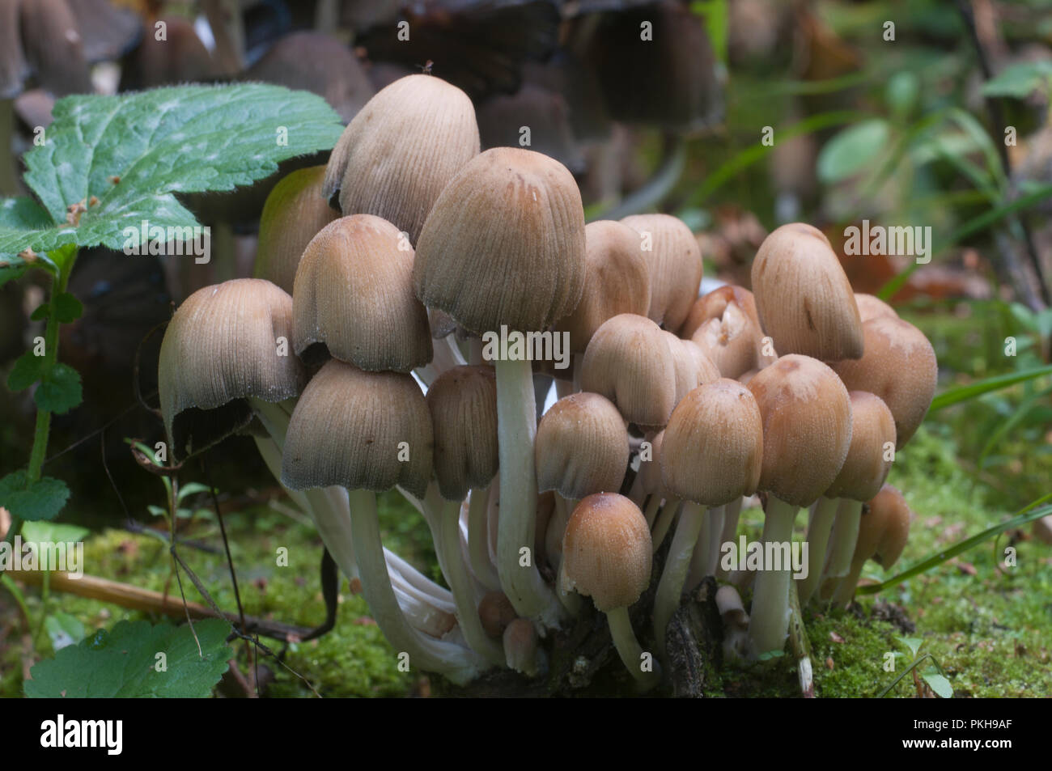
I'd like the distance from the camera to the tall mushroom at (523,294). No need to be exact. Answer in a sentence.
The camera is 23 cm from the tall mushroom at (523,294).

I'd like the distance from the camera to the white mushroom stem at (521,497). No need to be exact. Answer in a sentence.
The camera is 25 cm from the white mushroom stem at (521,497).

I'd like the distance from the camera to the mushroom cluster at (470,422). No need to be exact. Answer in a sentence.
The camera is 24 cm from the mushroom cluster at (470,422).

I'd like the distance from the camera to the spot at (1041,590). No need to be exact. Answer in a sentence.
The camera is 32 cm from the spot at (1041,590).

